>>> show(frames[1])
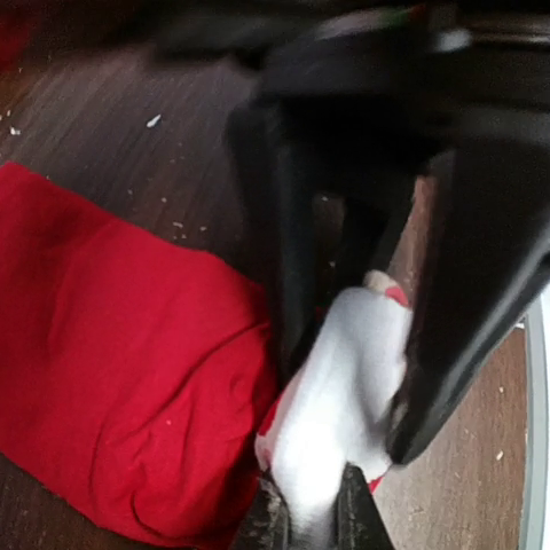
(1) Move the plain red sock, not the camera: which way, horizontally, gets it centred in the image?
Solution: right
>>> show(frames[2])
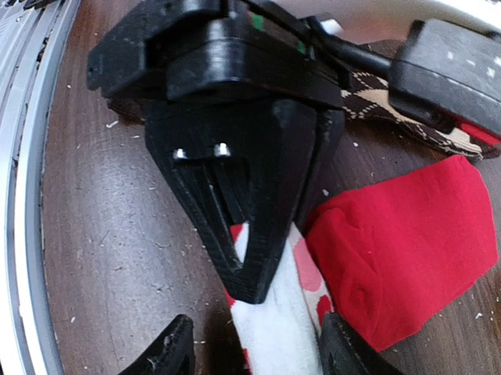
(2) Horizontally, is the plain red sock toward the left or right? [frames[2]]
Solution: right
